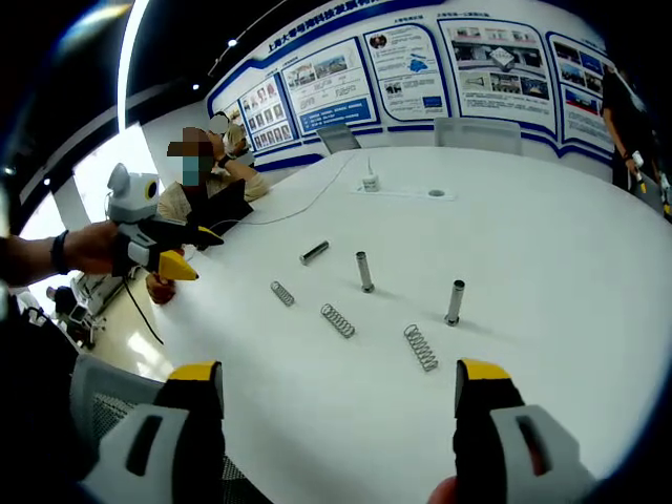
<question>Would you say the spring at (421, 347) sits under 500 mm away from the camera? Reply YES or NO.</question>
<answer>YES</answer>
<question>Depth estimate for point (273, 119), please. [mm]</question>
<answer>Approximately 2649 mm.</answer>
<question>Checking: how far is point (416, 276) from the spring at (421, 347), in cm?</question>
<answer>I get 11.1 cm.</answer>
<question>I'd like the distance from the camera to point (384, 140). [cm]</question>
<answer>Its depth is about 208.3 cm.</answer>
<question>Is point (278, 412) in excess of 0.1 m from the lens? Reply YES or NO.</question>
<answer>YES</answer>
